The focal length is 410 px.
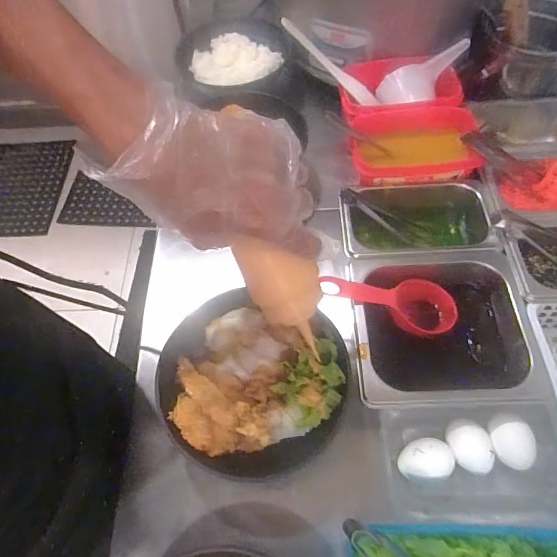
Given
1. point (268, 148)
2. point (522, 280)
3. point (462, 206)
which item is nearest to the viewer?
point (268, 148)

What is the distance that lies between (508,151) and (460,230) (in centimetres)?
12.2

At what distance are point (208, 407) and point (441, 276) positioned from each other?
28.6cm

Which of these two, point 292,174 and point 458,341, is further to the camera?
point 458,341

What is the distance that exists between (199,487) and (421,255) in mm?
341

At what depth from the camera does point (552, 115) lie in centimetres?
58.9

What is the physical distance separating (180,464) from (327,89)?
1.970 feet

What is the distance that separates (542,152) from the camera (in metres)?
0.525

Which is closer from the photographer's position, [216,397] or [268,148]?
[268,148]

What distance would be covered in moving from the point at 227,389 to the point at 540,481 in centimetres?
30.9

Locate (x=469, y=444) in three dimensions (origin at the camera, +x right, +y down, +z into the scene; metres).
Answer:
(0.181, 0.157, 0.391)

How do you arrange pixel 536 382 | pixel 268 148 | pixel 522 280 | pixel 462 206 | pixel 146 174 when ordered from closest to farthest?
pixel 146 174 → pixel 268 148 → pixel 536 382 → pixel 522 280 → pixel 462 206

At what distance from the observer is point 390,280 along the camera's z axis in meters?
0.458

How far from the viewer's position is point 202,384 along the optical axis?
1.299 ft

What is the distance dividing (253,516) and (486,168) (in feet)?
1.559

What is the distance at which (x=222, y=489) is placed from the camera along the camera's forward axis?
1.380 ft

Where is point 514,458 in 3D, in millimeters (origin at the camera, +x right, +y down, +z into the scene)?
(222, 170, 390)

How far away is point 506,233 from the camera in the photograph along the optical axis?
46.4 centimetres

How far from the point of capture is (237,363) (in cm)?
40.8

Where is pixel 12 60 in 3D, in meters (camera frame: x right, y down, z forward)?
(-0.168, -0.137, 0.260)

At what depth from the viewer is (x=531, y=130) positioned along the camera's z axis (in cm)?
60.0

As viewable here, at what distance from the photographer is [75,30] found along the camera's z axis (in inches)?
10.59

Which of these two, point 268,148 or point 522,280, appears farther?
point 522,280
